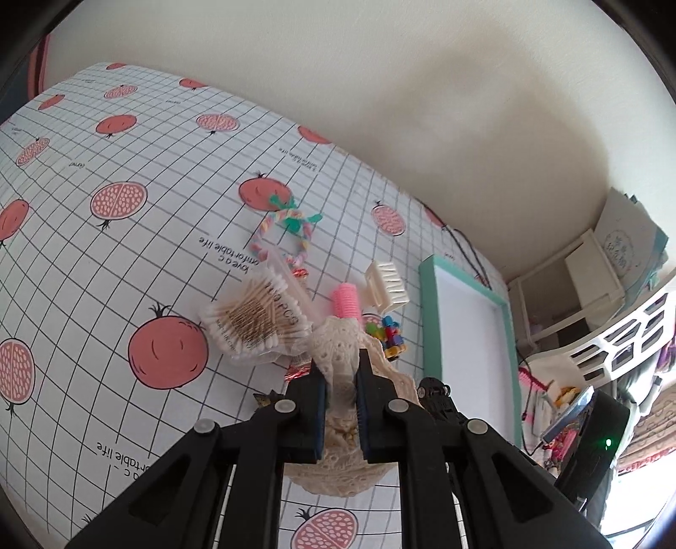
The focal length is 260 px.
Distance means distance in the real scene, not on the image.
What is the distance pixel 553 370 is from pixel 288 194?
677 mm

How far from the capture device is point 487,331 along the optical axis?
41.1cm

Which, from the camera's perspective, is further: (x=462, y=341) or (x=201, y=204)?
(x=462, y=341)

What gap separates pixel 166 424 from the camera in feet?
0.484

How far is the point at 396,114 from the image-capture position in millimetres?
417

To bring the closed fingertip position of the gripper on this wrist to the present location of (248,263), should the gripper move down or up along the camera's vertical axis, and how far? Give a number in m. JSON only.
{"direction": "up", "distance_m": 0.062}

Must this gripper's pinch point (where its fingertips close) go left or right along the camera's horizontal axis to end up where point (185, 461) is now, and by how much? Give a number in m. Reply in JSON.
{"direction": "left", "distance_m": 0.041}

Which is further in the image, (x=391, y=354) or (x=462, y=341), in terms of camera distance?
(x=462, y=341)

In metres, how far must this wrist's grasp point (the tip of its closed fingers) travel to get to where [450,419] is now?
0.127

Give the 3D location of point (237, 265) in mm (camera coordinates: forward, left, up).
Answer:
(240, 98, 25)

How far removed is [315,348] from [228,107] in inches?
18.26

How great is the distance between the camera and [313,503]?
170 mm

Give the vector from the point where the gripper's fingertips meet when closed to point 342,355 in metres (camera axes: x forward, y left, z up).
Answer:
(-0.027, -0.002, 0.008)

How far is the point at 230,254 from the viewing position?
0.241 metres

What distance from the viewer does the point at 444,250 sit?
0.456 meters

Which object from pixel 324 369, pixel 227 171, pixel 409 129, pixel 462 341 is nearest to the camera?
pixel 324 369

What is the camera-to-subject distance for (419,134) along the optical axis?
0.438 metres

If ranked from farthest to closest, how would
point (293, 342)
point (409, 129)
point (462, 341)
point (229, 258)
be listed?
point (409, 129)
point (462, 341)
point (229, 258)
point (293, 342)

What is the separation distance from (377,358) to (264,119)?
1.470 ft

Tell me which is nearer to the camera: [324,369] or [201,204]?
[324,369]

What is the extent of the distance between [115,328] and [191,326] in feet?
0.234

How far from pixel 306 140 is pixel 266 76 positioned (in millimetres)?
204

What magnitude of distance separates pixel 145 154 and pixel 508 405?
67.7 cm

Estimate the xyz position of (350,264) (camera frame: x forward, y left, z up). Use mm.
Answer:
(316, -17, 32)

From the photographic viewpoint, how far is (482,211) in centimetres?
53.0

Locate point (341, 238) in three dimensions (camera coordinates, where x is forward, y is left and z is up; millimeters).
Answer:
(329, -6, 67)

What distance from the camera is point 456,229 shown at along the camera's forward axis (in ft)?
1.926
